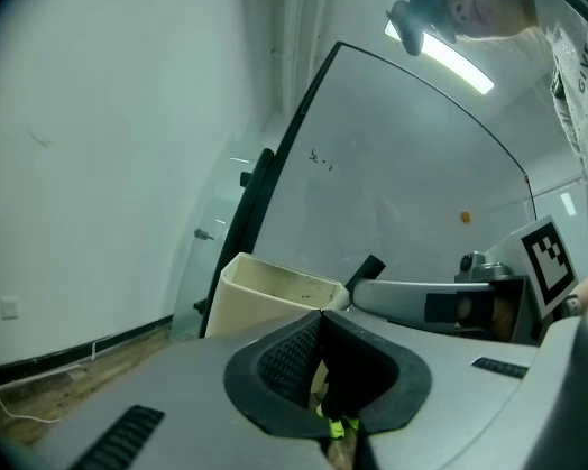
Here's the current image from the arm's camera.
> Give the depth of pixel [309, 252] relative to the camera.
252 millimetres.
> Compute the depth difference, pixel [391, 134] minus pixel [341, 245].
50 millimetres.
> What is the distance between the camera and pixel [423, 231]?
272 millimetres.
